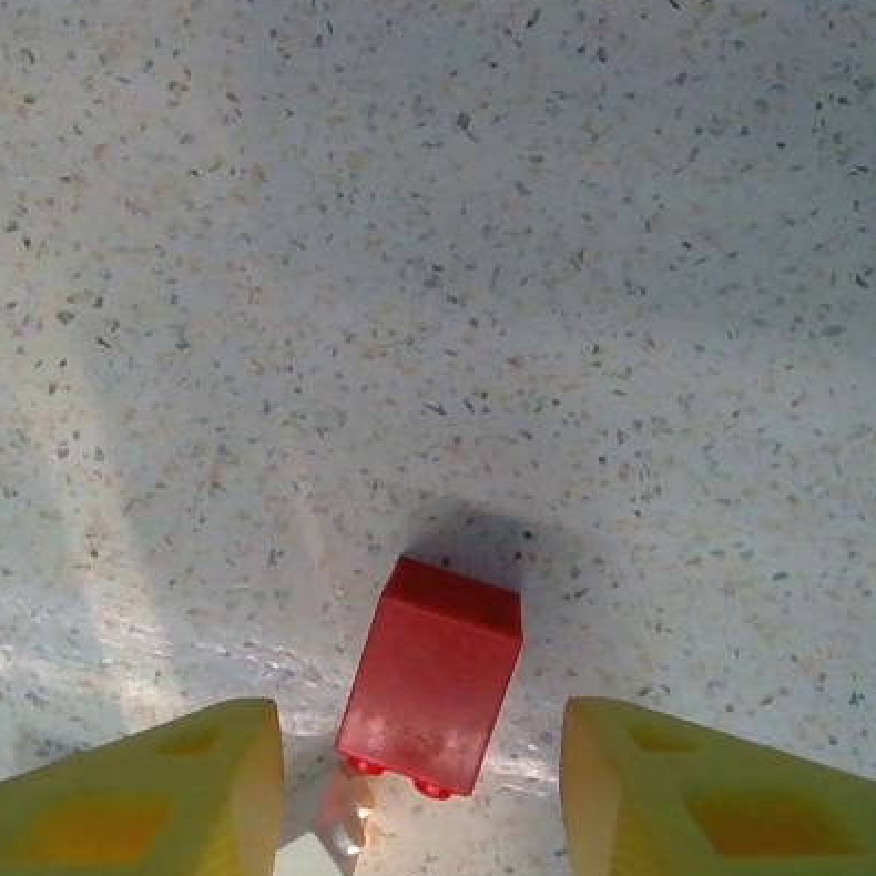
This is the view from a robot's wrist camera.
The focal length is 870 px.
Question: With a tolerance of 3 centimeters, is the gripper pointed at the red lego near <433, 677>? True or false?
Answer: False.

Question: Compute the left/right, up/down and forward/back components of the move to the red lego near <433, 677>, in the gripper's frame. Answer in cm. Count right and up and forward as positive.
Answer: [0.4, -5.9, 7.3]

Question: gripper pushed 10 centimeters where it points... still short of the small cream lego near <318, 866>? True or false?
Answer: False.

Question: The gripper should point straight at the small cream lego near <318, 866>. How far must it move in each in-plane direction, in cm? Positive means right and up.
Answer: [-2.2, -10.5]

